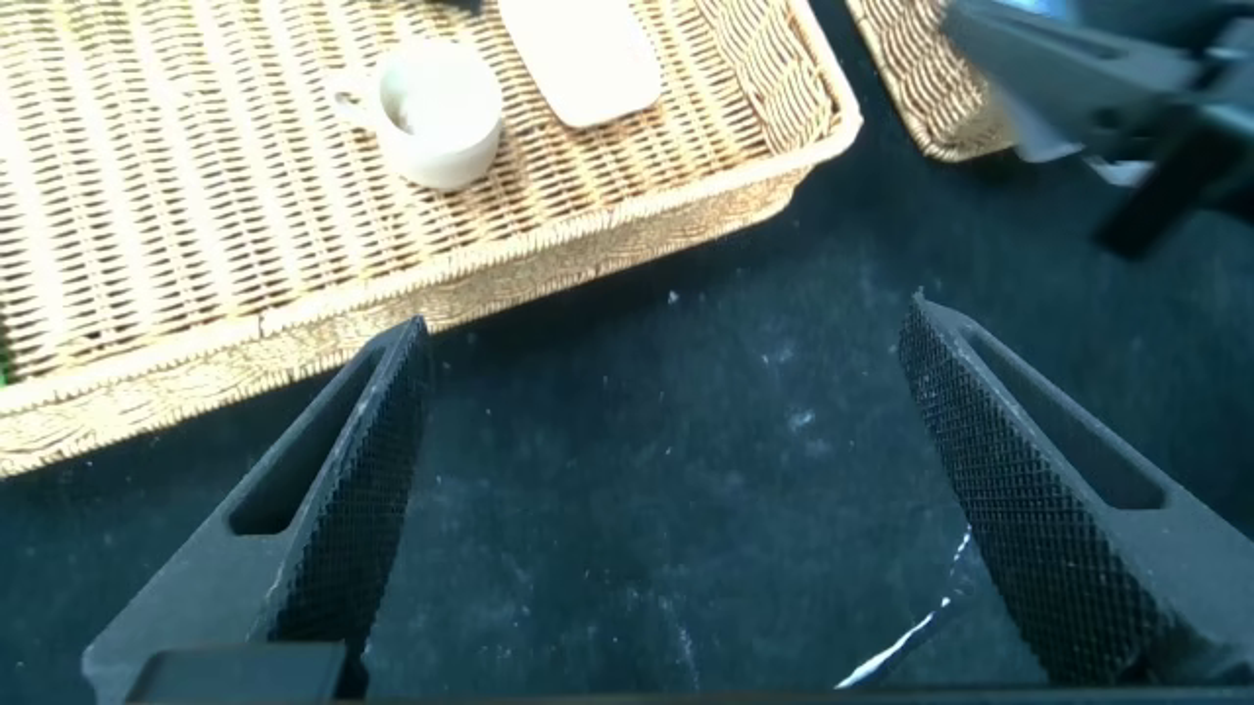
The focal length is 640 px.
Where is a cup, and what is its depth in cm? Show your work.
Pixel: (424, 98)
Endpoints: (376, 138), (497, 87)
Apparent size = sqrt((497 - 376)^2 + (138 - 87)^2) = 131 px
Real size: about 5.6 cm
Depth = focal length * real size / apparent size = 640 * 5.6 / 131 = 27.4 cm
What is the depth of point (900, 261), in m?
0.358
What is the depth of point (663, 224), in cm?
28.6
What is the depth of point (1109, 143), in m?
0.177
